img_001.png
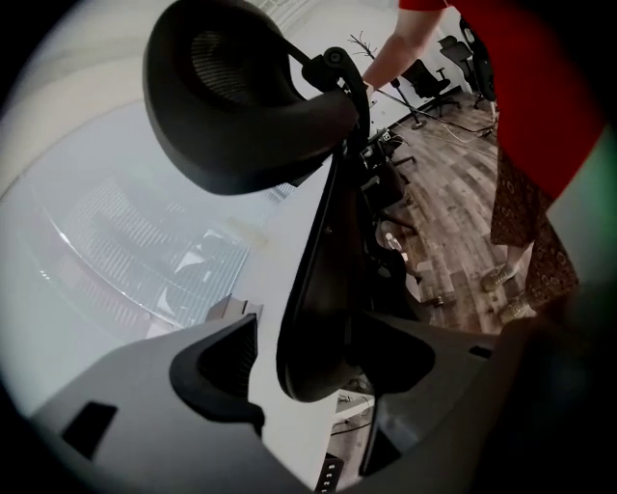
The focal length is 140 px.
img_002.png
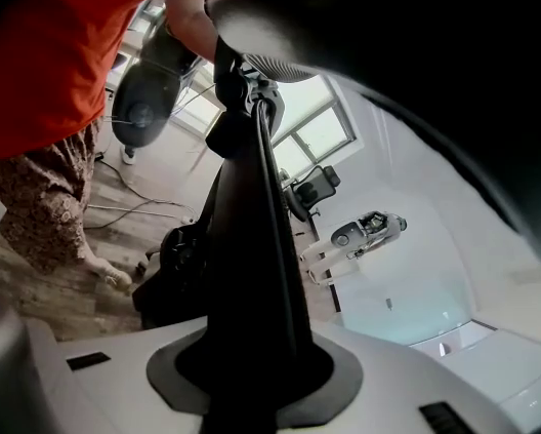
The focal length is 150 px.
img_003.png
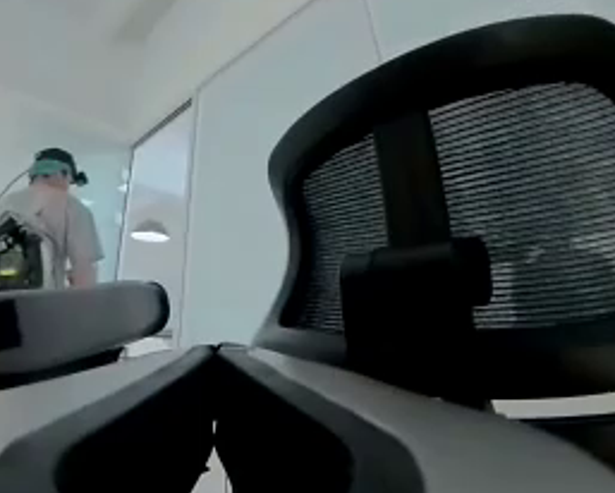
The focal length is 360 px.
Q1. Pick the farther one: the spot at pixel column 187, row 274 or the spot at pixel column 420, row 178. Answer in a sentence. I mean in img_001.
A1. Of the spot at pixel column 187, row 274 and the spot at pixel column 420, row 178, the more remote from the camera is the spot at pixel column 420, row 178.

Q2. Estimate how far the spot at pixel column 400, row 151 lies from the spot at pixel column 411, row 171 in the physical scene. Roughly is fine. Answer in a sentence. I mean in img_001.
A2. From the spot at pixel column 411, row 171 to the spot at pixel column 400, row 151 it is 58 centimeters.

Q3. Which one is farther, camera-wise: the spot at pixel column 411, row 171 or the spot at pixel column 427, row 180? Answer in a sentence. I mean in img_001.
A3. Measured from the camera, the farther of the spot at pixel column 411, row 171 and the spot at pixel column 427, row 180 is the spot at pixel column 411, row 171.

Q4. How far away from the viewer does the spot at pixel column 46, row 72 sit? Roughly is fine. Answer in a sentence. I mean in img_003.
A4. Measured from the camera, the spot at pixel column 46, row 72 is 208 centimeters away.

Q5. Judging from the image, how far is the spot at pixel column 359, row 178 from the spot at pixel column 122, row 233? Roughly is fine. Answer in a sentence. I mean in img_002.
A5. In the real scene, the spot at pixel column 359, row 178 and the spot at pixel column 122, row 233 are separated by 367 centimeters, point to point.

